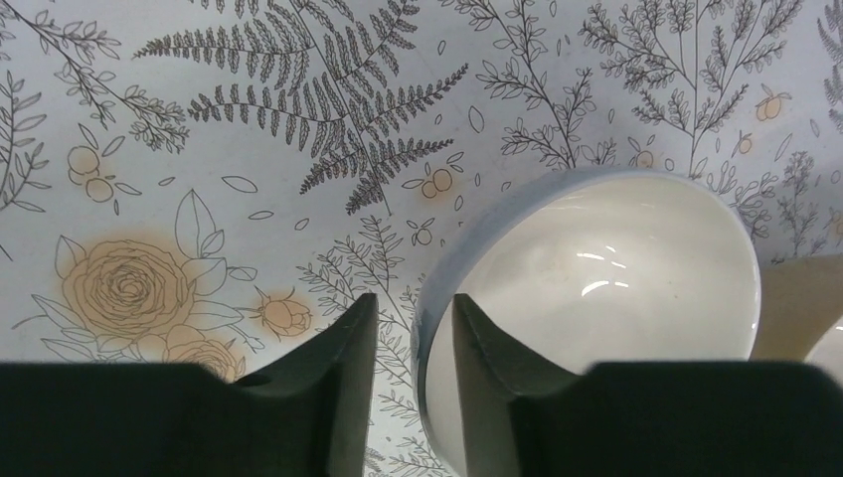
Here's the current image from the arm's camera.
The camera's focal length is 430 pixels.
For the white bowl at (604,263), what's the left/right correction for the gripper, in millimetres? 77 millimetres to the right
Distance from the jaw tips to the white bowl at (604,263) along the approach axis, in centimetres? About 2.5 centimetres
